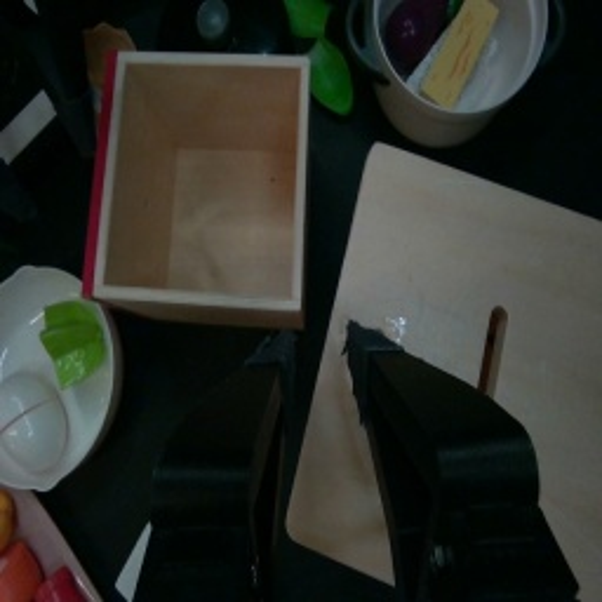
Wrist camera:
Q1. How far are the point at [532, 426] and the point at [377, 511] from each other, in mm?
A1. 76 millimetres

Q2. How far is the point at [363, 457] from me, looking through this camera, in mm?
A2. 171 millimetres

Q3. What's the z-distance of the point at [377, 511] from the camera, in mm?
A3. 167 millimetres

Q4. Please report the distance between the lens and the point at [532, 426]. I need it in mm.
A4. 166 millimetres

